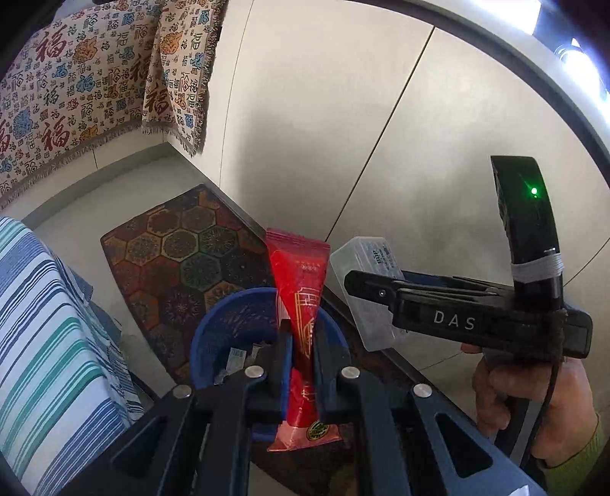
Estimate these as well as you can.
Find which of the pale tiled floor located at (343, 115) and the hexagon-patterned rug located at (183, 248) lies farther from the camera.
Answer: The hexagon-patterned rug
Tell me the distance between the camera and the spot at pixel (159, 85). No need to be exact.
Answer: 53 cm
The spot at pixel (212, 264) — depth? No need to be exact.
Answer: 66 cm
